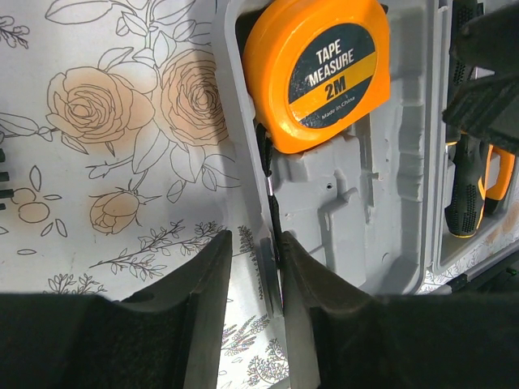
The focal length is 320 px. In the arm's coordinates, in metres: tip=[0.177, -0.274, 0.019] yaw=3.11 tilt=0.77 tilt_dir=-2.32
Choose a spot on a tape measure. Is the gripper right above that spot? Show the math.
Tape measure: pixel (316, 57)
Where the gripper would land: (253, 237)
Offset right in the picture ≈ 0.011 m
Offset up in the picture ≈ 0.077 m
Picture right, in the arm's axes = (cos(yaw), sin(yaw)) = (cos(3.11), sin(3.11)) = (-1.000, 0.032)
Picture up, in the arm's axes = (-sin(yaw), cos(yaw)) = (-0.032, -1.000)
Move = offset right · picture right + offset up · picture up = 0.011 · (-1.000, 0.032) + 0.077 · (-0.032, -1.000) = (-0.013, -0.077) m
New position = tip + move = (0.177, -0.274) + (-0.013, -0.077) = (0.164, -0.351) m
Distance to move = √((-0.013)² + (-0.077)²) = 0.078 m
Lined up (within 0.02 m)? 0.078 ≥ 0.02, so no
